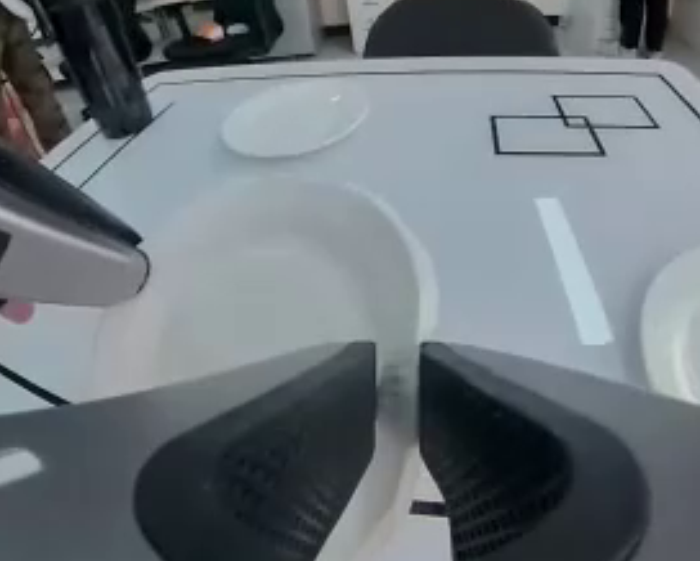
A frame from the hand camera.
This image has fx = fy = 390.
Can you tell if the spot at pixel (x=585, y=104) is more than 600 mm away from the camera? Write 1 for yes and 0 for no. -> 0
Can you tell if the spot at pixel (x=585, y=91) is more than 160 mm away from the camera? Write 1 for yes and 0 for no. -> 1
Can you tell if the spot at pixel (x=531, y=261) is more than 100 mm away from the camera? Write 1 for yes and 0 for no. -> 1
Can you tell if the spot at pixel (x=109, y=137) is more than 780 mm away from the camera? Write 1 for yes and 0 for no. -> 0
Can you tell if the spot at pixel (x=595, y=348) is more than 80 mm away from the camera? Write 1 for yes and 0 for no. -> 1
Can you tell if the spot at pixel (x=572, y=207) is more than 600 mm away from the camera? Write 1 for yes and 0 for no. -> 0
